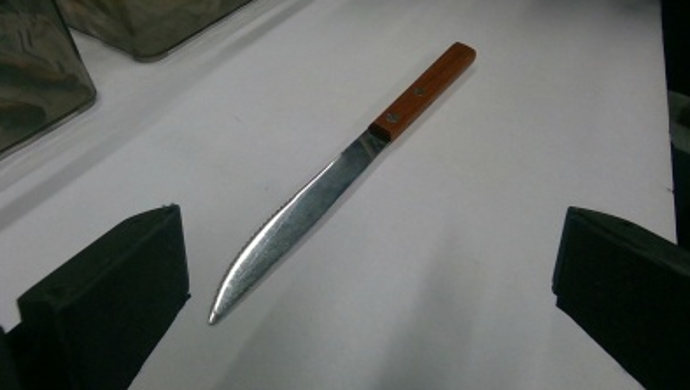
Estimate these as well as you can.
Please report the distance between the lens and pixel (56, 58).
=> 157 mm
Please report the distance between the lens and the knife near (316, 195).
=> 158 mm
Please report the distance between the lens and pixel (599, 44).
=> 272 mm
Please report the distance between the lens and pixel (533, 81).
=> 234 mm
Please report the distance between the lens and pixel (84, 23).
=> 203 mm
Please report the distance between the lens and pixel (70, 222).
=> 140 mm
